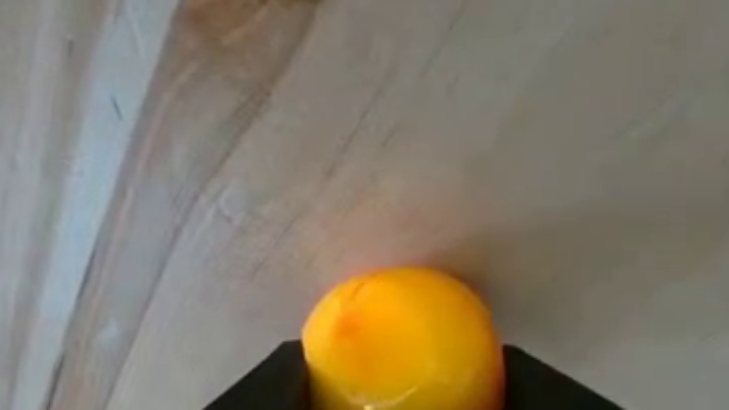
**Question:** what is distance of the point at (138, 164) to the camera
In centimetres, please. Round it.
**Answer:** 9 centimetres

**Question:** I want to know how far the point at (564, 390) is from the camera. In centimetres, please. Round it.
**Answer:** 8 centimetres

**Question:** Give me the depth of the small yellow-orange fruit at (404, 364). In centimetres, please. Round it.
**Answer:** 9 centimetres

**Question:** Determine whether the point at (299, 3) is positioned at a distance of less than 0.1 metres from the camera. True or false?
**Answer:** true

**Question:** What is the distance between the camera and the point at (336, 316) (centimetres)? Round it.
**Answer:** 9 centimetres

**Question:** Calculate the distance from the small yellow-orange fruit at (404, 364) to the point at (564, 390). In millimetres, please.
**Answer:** 21 millimetres

